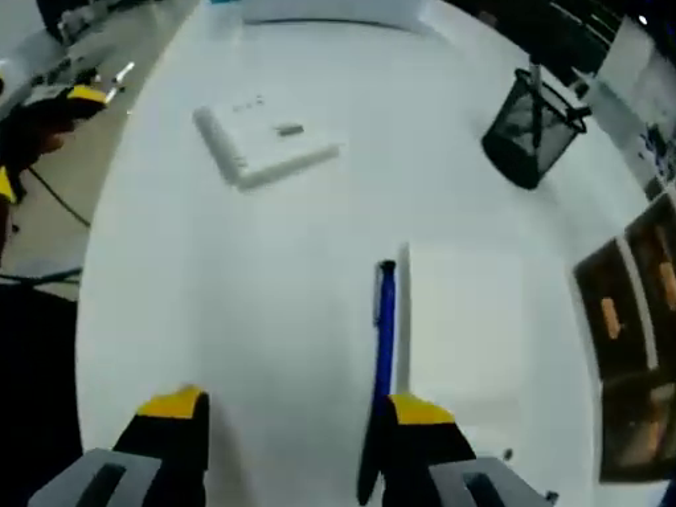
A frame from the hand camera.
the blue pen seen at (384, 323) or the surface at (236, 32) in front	The blue pen seen at (384, 323)
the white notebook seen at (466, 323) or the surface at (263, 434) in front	The surface at (263, 434)
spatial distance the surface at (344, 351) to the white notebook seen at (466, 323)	73 mm
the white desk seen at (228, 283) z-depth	155 mm
